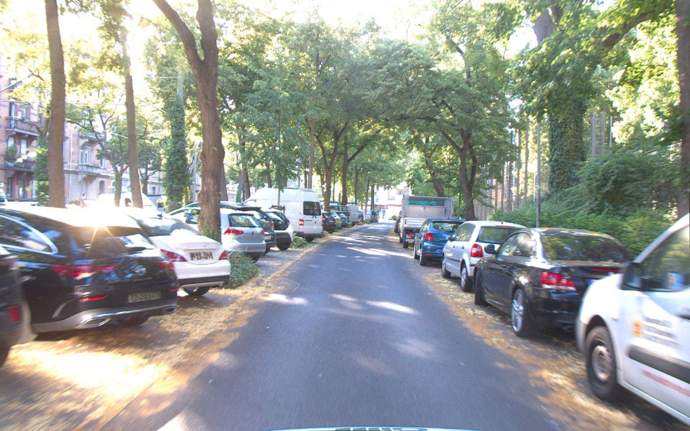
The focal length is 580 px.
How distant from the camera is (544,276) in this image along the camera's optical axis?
723cm

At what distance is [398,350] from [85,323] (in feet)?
11.1

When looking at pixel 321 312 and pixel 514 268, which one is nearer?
pixel 514 268

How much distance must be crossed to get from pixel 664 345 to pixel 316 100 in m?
30.2

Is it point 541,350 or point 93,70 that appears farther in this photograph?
point 93,70

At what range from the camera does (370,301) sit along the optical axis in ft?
34.2

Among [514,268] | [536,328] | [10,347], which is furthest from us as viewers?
[514,268]

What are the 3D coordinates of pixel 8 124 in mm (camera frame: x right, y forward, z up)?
(-31473, 53381, 7722)

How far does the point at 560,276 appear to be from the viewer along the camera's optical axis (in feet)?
23.1

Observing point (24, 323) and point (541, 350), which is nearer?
point (24, 323)

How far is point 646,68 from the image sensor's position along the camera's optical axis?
13.0 m

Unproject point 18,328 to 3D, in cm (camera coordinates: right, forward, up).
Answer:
(-280, 489, -94)

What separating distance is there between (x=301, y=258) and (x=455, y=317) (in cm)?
1090

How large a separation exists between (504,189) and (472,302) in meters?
29.0

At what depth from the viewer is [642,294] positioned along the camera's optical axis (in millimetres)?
4611

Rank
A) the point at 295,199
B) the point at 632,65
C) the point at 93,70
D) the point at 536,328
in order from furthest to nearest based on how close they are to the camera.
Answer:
the point at 295,199 > the point at 93,70 > the point at 632,65 > the point at 536,328

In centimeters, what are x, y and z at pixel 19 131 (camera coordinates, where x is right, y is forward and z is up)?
(-3148, 5515, 728)

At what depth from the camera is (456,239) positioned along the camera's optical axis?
1415 cm

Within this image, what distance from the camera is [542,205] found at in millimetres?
20105

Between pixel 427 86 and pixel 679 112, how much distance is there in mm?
19331

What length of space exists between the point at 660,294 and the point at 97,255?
5.40 meters

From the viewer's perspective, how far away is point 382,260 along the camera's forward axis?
1905 cm

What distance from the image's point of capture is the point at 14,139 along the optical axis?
179 ft
